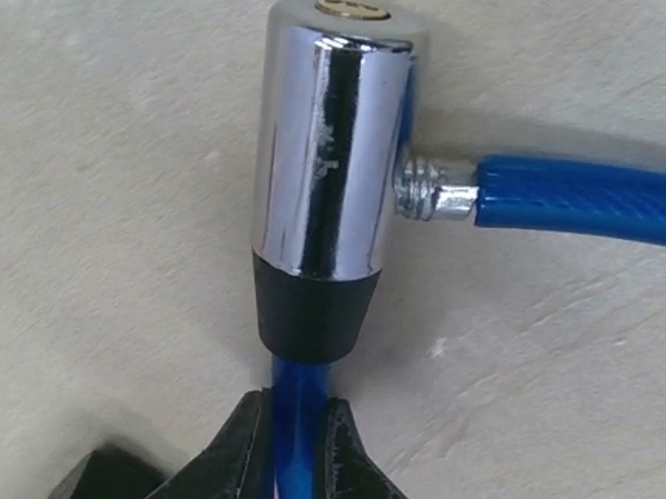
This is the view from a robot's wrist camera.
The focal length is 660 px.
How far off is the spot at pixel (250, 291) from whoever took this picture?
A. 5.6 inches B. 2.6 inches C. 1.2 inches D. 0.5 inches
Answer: A. 5.6 inches
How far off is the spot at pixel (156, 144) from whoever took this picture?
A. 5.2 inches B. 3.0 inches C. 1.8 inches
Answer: A. 5.2 inches
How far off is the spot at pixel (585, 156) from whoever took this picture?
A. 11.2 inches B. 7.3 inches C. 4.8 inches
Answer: C. 4.8 inches
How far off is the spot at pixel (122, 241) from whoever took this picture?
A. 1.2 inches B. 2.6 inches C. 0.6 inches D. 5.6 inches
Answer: D. 5.6 inches
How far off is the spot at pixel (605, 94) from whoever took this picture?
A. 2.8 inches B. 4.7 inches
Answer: B. 4.7 inches
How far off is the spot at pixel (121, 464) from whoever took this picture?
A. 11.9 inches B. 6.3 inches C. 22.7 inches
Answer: B. 6.3 inches
